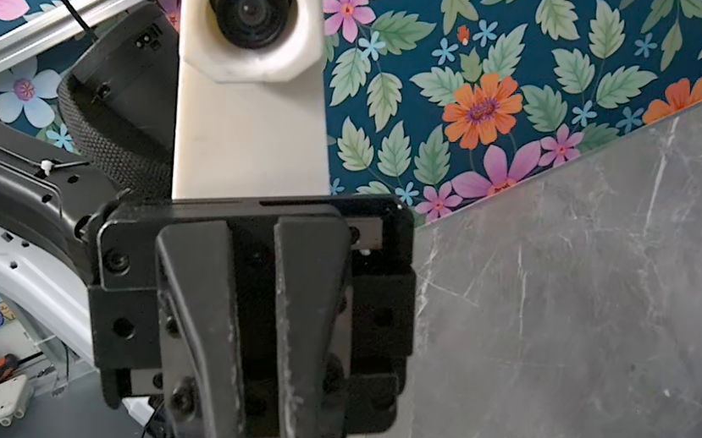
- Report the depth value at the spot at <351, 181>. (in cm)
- 77.4 cm
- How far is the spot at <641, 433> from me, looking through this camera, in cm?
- 46.6 cm
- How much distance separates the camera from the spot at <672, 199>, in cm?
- 64.2 cm
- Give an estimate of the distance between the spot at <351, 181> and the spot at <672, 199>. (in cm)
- 35.0 cm
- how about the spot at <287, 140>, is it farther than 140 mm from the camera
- yes
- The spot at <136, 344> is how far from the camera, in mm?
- 176 mm
